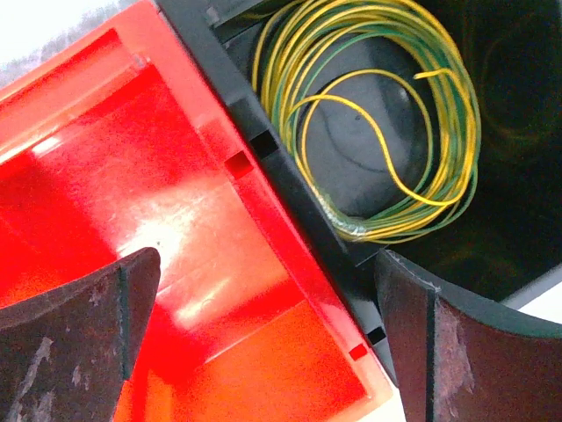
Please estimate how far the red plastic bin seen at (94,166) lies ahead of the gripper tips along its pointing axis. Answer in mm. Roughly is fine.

45 millimeters

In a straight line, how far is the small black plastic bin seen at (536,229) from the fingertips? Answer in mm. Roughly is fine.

133 millimeters

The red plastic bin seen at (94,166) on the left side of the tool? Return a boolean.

true

